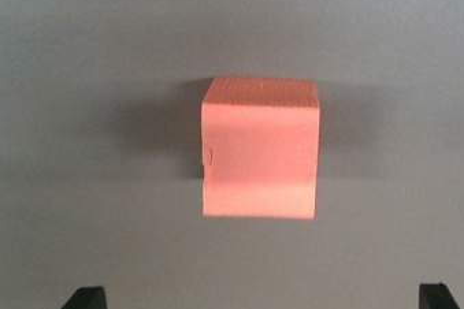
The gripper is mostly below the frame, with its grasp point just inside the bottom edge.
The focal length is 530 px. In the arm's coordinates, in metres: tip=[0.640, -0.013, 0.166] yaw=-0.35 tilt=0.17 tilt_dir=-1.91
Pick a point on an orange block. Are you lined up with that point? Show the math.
Orange block: at (258, 148)
Spot straight below the gripper: (275, 154)
Error right in the picture ≈ -0.009 m
Error up in the picture ≈ 0.004 m
Picture right, in the arm's axes = (cos(yaw), sin(yaw)) = (cos(-0.35), sin(-0.35)) = (0.939, -0.343)
Picture up, in the arm's axes = (-sin(yaw), cos(yaw)) = (0.343, 0.939)
Move = error right × picture right + error up × picture up = -0.009 × (0.939, -0.343) + 0.004 × (0.343, 0.939) = (-0.007, 0.007) m
New position = tip + move = (0.640, -0.013) + (-0.007, 0.007) = (0.633, -0.006) m
Length of the move = √((-0.007)² + 0.007²) = 0.010 m
Lined up (within 0.02 m)? 0.010 < 0.02, so yes
